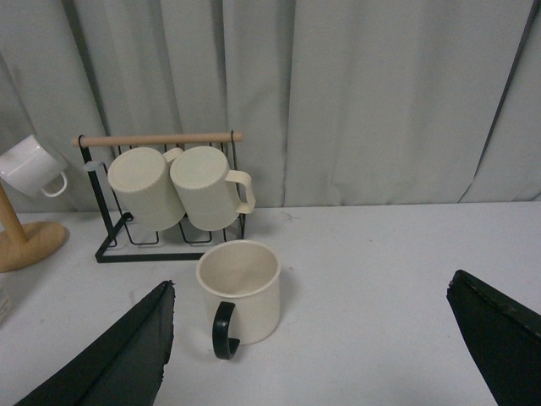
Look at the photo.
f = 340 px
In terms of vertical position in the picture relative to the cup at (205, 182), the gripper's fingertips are further down.
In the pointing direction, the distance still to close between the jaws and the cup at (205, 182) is 0.300m.
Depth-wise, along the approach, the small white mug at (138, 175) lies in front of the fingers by 0.309m.
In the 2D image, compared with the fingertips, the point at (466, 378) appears lower.
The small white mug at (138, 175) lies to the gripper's left.
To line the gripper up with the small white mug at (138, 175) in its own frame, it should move 0.176m left and 0.107m down.
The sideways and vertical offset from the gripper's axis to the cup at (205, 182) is 0.089m left and 0.112m down.
